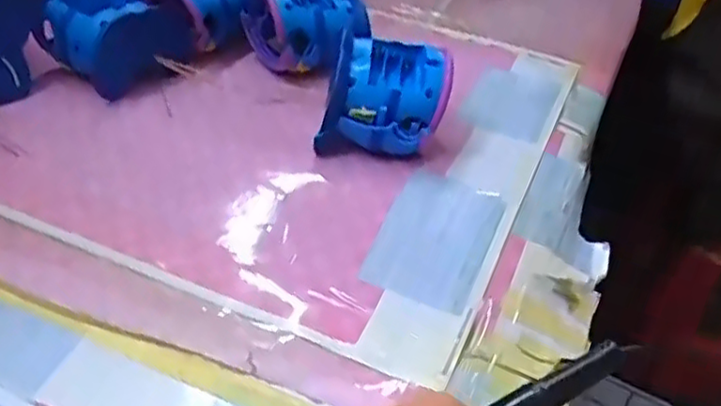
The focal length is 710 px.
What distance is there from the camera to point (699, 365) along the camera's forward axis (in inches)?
45.27

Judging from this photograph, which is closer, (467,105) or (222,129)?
(222,129)

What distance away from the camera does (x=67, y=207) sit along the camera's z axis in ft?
1.56

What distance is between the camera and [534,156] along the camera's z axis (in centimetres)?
52.0

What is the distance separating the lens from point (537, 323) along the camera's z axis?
0.43 meters

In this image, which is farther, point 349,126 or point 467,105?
point 467,105

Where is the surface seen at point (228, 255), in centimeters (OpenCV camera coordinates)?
(-8.3, 3.3, 44.5)

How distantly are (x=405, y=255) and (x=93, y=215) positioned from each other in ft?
0.69

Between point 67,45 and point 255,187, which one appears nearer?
point 255,187

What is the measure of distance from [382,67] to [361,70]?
0.116 feet

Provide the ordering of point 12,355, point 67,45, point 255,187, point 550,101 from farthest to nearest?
point 550,101 > point 67,45 > point 255,187 > point 12,355

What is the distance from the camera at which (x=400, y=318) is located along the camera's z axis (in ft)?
1.39

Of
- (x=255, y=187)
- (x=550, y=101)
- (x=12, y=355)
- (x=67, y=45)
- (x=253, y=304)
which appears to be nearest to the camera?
(x=12, y=355)

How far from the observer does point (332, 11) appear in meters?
0.59

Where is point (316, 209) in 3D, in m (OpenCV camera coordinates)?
(-0.028, 0.004, 0.461)

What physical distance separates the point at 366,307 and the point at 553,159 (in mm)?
196

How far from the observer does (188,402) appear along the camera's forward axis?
36.5cm

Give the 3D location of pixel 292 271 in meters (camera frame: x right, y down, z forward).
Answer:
(-0.042, 0.042, 0.439)

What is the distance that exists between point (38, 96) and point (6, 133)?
45 millimetres

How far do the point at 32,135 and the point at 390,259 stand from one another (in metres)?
0.28

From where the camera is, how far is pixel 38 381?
1.217 feet

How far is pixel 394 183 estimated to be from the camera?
49.2 centimetres

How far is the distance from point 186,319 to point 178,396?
2.42 inches
